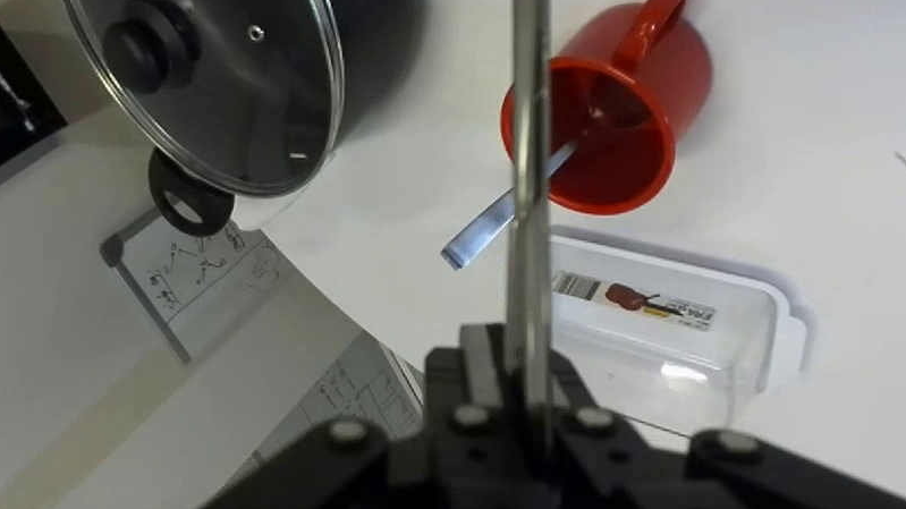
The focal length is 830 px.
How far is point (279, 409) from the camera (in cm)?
141.5
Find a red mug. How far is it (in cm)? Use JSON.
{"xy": [633, 64], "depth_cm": 39.2}
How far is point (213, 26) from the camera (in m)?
0.481
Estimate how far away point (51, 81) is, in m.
1.335
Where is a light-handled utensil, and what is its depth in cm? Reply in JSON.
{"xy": [472, 239], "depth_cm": 45.8}
